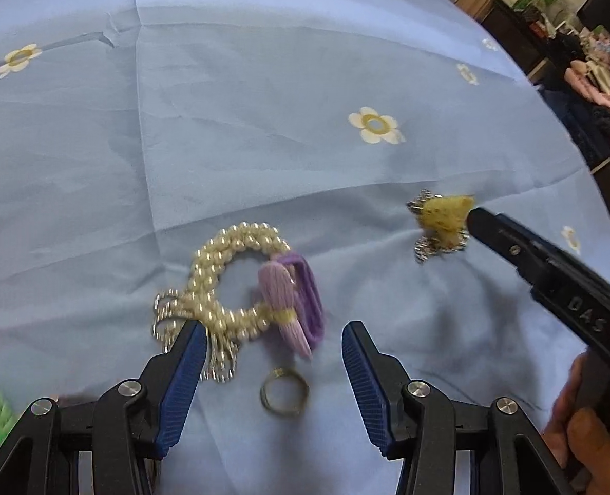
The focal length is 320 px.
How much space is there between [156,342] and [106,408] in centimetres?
7.6

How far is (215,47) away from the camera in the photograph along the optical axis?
227mm

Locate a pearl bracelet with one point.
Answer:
[227, 279]

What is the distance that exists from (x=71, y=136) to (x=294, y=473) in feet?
0.78

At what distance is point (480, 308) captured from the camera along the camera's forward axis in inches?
8.32

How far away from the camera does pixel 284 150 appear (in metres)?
0.20

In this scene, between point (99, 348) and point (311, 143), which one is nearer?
point (99, 348)

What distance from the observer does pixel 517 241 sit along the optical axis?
0.466 ft

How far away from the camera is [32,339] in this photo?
108mm

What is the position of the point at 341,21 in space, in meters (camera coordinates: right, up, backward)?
(0.054, 0.286, -0.328)

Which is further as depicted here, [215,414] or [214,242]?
[214,242]

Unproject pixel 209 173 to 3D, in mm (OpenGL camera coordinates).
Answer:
(-56, 44, -178)

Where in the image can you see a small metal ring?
(285, 392)

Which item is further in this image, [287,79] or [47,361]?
[287,79]

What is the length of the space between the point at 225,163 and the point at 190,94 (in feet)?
0.23

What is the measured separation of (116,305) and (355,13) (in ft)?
1.50

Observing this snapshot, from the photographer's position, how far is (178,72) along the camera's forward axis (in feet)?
0.67

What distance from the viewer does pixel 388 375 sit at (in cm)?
8.7

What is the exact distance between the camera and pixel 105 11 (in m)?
0.21
